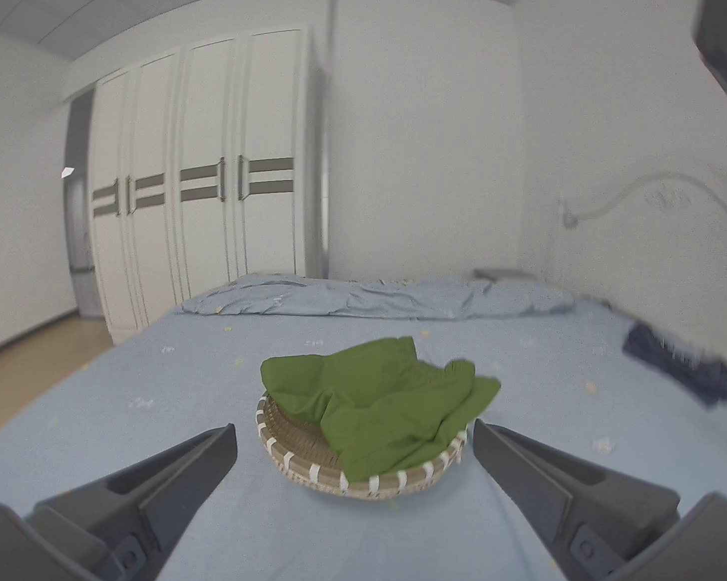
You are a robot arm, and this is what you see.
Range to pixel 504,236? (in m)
About 1.89 meters.
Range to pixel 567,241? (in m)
About 1.30 meters.
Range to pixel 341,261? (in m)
About 1.91 meters.
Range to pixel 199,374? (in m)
About 0.50 meters.
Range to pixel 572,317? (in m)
About 0.88 meters.
